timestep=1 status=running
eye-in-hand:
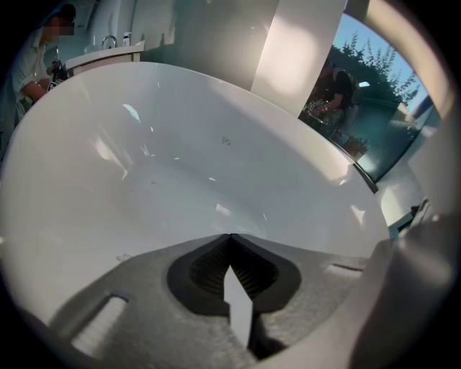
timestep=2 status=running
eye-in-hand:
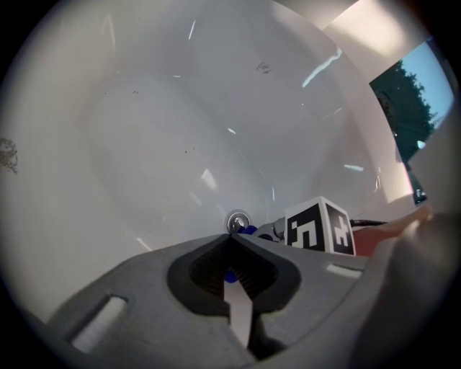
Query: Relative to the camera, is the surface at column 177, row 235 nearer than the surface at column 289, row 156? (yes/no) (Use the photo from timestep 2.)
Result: yes
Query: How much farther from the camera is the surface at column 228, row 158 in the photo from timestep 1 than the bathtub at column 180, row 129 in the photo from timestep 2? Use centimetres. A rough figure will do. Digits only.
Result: 20
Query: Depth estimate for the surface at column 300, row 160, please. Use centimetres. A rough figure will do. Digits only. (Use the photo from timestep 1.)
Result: 36
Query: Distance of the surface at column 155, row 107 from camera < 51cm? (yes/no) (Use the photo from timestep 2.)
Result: yes
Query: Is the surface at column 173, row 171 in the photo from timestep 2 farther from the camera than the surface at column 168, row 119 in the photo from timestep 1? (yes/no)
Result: no
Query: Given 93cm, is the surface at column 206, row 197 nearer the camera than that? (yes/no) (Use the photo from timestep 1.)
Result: yes
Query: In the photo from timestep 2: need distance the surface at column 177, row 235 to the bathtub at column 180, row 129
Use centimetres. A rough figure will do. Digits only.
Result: 29
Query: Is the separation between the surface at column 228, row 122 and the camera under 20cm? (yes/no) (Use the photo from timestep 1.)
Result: no
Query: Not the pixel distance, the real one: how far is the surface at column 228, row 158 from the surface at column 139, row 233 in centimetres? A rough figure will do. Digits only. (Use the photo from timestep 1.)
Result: 50
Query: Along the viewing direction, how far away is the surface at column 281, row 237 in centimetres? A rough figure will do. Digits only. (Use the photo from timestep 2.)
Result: 15
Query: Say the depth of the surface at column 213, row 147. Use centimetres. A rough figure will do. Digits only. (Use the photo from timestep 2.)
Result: 30
